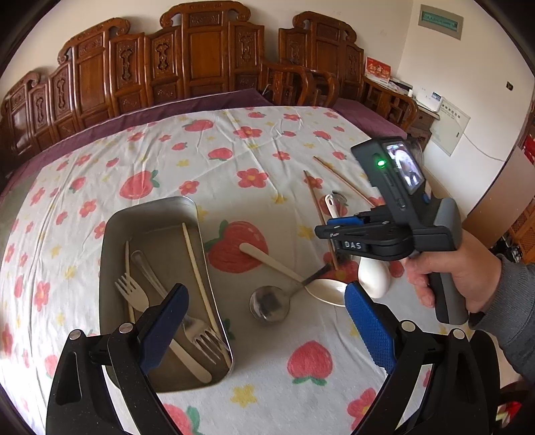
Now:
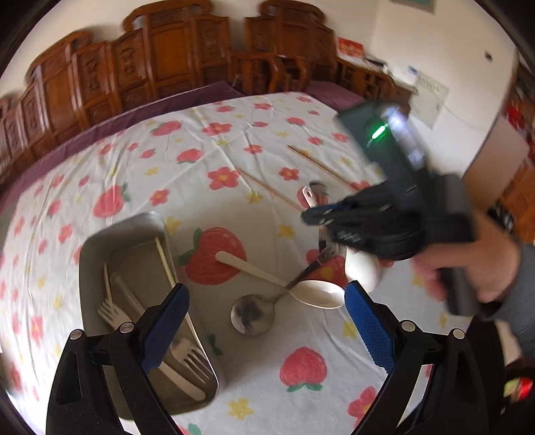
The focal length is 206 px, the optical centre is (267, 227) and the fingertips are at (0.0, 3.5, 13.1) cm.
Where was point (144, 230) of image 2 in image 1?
[174, 213]
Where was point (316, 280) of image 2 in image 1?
[331, 279]
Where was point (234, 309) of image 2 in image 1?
[253, 297]
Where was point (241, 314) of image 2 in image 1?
[260, 303]
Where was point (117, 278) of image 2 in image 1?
[137, 256]
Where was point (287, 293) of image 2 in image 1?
[303, 288]
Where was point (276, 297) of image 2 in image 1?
[293, 291]
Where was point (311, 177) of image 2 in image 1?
[333, 187]
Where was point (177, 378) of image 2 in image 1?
[186, 358]
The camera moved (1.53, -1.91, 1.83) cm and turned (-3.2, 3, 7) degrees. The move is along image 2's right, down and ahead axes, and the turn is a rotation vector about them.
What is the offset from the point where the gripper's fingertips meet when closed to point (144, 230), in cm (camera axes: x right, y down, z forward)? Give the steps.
In image 1: (174, 213)
Lens distortion: noticeable, but triangulation still works here
Without the rotation = (174, 213) rotated by (3.2, -3, -7) degrees = (159, 213)
Shift in y = 213 − 230 = -17 px
Pixels from centre = 213 − 227 = -14 px
Depth = (focal length × move down − pixels from centre × move ahead) / shift = (206 × (-1.91) − (-14) × 1.83) / (-17) = (-393.46 − (-25.62)) / (-17) = -367.84 / (-17) = 21.6 cm
Right of the camera ≈ -14.7 cm
Down from the camera ≈ 0.3 cm
From the fingertips = (right, down, depth) − fingertips = (-14.7, 0.3, 21.6) − (0.0, 3.5, 13.1) = (-14.7, -3.2, 8.5) cm
Between the fingers? no
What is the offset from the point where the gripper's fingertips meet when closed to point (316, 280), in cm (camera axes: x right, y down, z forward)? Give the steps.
In image 1: (331, 279)
Lens distortion: small
Without the rotation = (331, 279) rotated by (3.2, -3, -7) degrees = (324, 259)
Shift in y = 259 − 280 = -21 px
Pixels from centre = 259 − 227 = 32 px
Depth = (focal length × move down − pixels from centre × move ahead) / shift = (206 × (-1.91) − 32 × 1.83) / (-21) = (-393.46 − 58.56) / (-21) = -452.02 / (-21) = 21.5 cm
Right of the camera ≈ 5.4 cm
Down from the camera ≈ 5.7 cm
From the fingertips = (right, down, depth) − fingertips = (5.4, 5.7, 21.5) − (0.0, 3.5, 13.1) = (5.4, 2.2, 8.4) cm
Between the fingers? no
